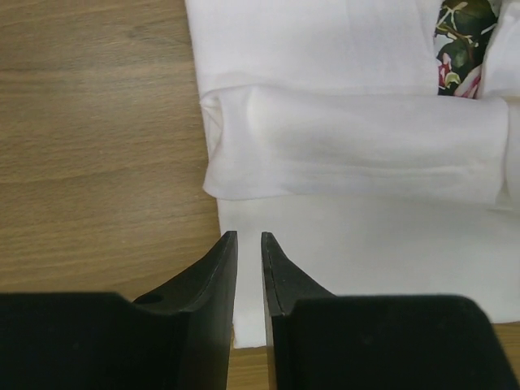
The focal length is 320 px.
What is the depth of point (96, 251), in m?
0.199
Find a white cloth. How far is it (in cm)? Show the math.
Location: (288, 142)
Endpoints: (353, 194), (355, 96)
Apparent size = sqrt((355 - 353)^2 + (194 - 96)^2) = 98 px
True size ≈ 5.0 cm
Depth = focal length * true size / apparent size = 320 * 5.0 / 98 = 16.3 cm
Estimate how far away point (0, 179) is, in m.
0.180
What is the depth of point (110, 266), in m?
0.203
